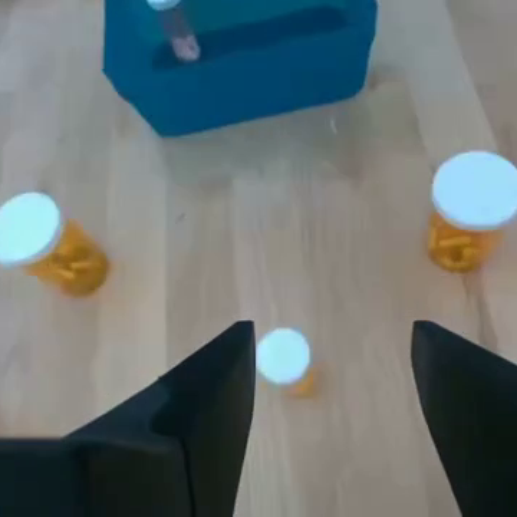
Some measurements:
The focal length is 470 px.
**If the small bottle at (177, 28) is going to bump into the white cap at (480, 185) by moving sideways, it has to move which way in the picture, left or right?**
right

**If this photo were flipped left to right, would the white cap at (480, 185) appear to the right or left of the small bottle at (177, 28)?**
left

